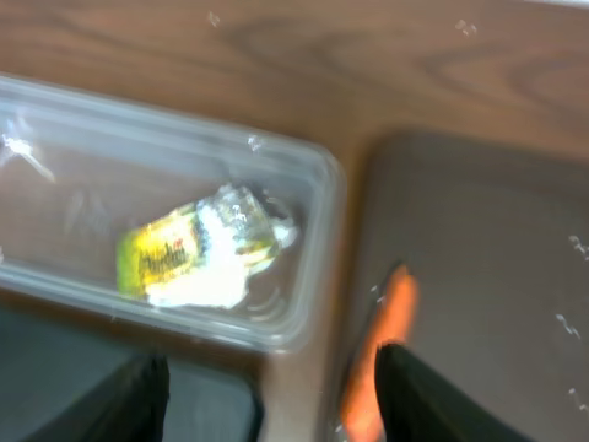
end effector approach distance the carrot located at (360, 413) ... 5.3 in
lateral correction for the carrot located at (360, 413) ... right
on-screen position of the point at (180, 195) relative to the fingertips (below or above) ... above
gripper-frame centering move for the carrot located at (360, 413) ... right 2.6 in, down 7.5 in
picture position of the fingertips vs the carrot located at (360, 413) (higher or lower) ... higher
